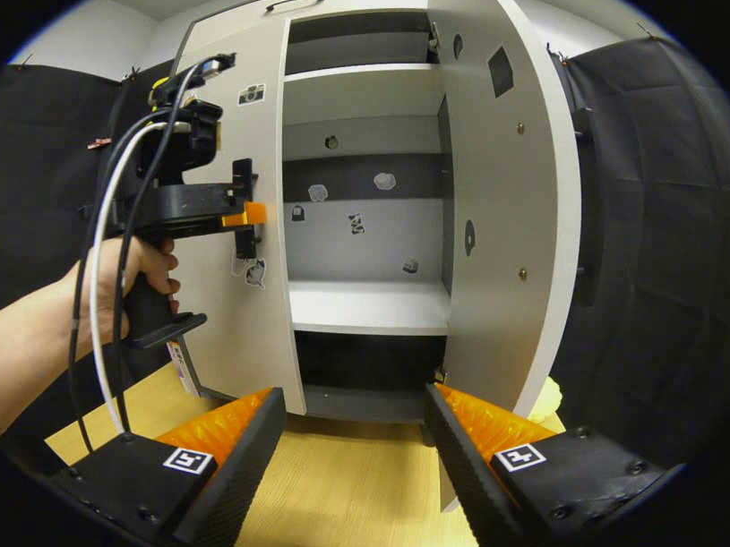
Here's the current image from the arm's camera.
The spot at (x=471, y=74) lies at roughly 197 millimeters from the camera.
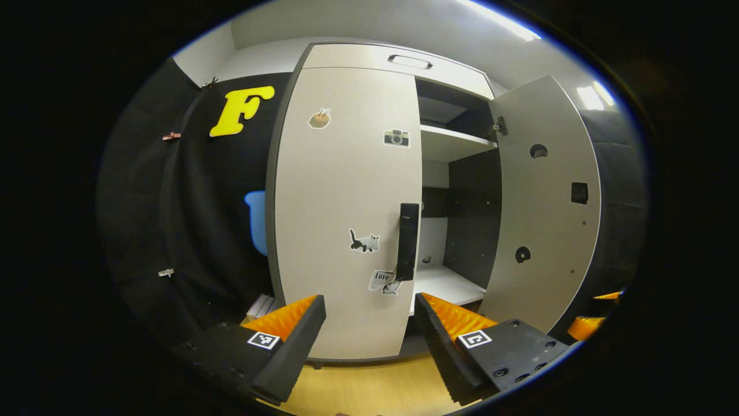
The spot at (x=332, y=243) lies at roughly 304 millimeters from the camera.
